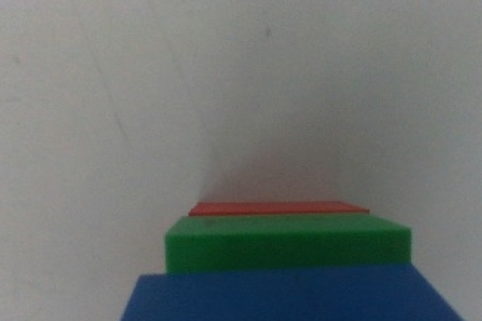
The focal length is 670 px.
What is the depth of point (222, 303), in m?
0.114
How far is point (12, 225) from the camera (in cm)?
22.5
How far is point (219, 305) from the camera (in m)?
0.113
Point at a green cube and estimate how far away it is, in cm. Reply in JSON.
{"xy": [289, 240], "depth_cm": 13.5}
